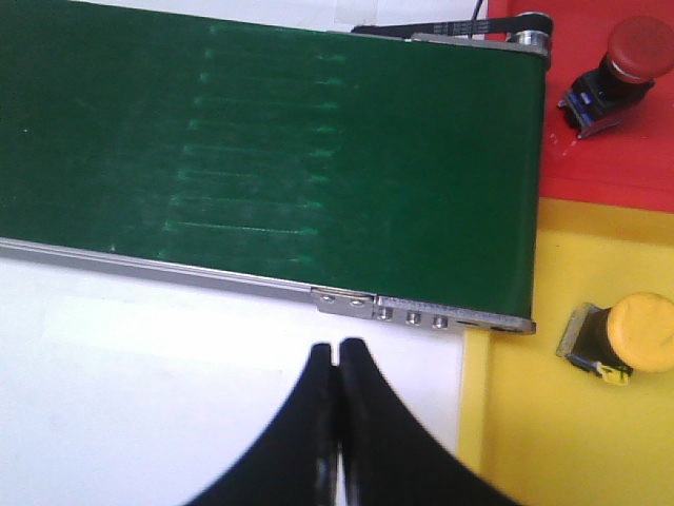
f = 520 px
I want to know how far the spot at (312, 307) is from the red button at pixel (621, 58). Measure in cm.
Best guess: 22.7 cm.
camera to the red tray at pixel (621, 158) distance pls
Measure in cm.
34.9 cm.
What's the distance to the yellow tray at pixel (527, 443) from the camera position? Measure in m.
Looks like 0.304 m.
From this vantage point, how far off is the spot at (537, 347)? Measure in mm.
That's 319 mm.
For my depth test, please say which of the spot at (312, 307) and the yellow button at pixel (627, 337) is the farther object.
The spot at (312, 307) is the farther one.
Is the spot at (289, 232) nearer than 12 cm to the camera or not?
no
